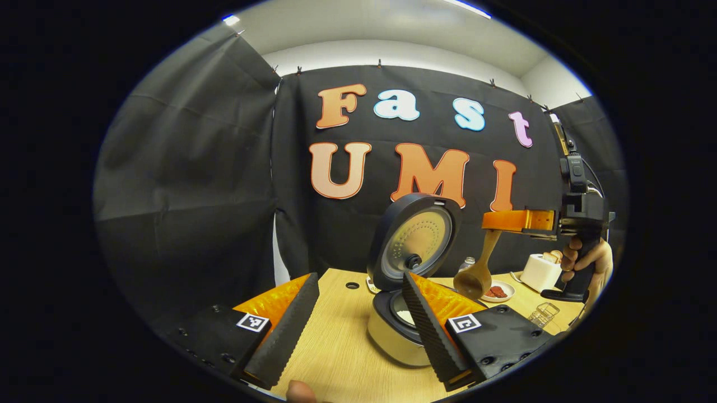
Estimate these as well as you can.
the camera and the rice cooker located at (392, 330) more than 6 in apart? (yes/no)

yes

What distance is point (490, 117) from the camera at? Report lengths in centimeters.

67.0 cm

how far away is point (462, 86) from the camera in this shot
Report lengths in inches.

27.0 in

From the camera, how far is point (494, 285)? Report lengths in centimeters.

54.2 cm

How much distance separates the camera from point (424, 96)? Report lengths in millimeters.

737 mm

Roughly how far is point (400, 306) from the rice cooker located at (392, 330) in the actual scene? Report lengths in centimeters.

10.4 cm

